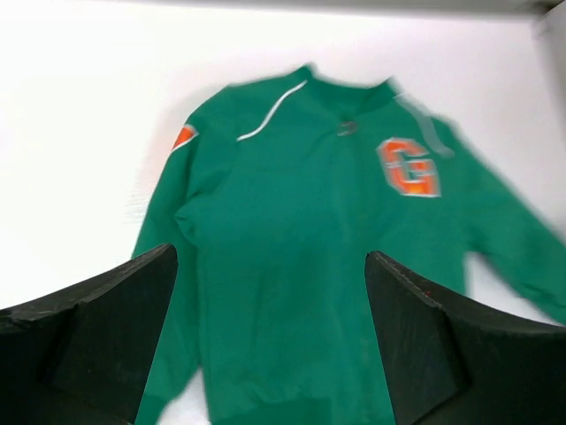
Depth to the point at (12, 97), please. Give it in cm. roughly 36.7 cm
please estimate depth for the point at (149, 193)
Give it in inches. roughly 15.5 in
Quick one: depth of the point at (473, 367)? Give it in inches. roughly 2.5 in
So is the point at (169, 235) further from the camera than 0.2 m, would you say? yes
